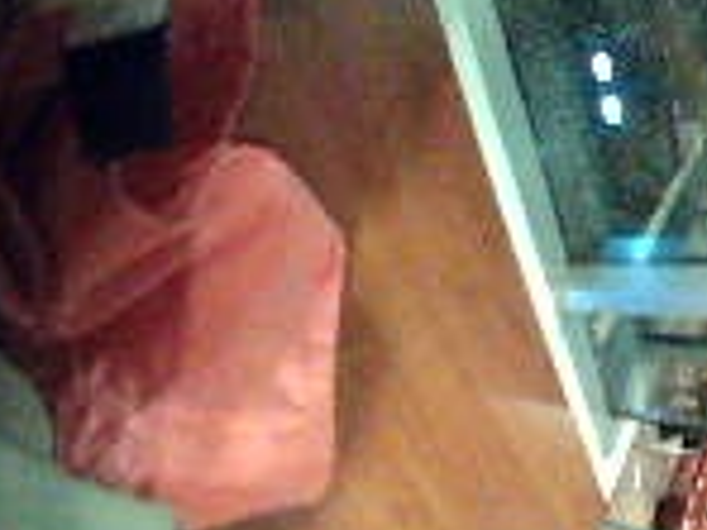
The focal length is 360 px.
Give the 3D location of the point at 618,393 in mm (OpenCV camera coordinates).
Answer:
(892, 495, 996)

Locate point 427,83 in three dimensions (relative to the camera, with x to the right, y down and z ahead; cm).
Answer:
(5.6, -17.0, 32.1)

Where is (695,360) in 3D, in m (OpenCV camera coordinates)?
(1.087, 0.354, 0.794)

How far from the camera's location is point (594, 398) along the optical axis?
0.972 m

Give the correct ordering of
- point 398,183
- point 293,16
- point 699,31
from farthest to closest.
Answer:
point 699,31 > point 398,183 > point 293,16

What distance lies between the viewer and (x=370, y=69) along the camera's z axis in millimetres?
292

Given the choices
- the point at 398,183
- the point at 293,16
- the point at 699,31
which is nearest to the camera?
the point at 293,16

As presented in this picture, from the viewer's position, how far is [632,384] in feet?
3.177

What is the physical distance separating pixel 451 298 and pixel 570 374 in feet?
2.663

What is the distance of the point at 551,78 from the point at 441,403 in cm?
79.5

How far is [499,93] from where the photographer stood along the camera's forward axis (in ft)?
2.367

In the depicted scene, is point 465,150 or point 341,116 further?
point 465,150

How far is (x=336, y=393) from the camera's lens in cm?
28.5

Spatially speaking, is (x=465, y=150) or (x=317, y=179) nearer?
(x=317, y=179)

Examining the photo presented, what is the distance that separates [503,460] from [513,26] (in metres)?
0.936

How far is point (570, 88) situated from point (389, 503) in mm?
878

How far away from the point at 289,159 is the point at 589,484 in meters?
0.678

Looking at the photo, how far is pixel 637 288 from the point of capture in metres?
0.645

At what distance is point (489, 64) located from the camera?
0.712 m

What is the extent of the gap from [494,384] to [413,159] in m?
0.253

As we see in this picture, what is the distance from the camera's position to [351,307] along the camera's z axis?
29.3cm

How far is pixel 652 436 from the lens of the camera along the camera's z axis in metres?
2.521

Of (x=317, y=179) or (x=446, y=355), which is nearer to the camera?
(x=317, y=179)
